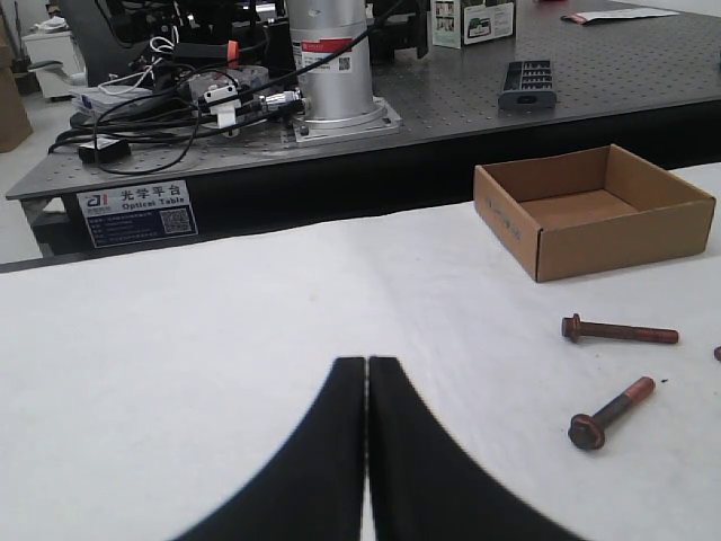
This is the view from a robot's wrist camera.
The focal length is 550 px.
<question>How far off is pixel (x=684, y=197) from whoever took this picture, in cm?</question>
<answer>Somewhere near 48.1 cm.</answer>
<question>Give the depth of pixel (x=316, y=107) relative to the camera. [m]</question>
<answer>It's about 0.681 m away.</answer>
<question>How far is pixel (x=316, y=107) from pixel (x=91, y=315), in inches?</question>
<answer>Close to 13.9 in.</answer>
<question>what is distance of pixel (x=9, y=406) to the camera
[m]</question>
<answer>Maybe 0.385 m.</answer>
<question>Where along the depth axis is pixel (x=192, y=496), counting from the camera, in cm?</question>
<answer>Looks like 30.7 cm.</answer>
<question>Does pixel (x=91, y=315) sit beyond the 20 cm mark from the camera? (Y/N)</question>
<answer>Y</answer>
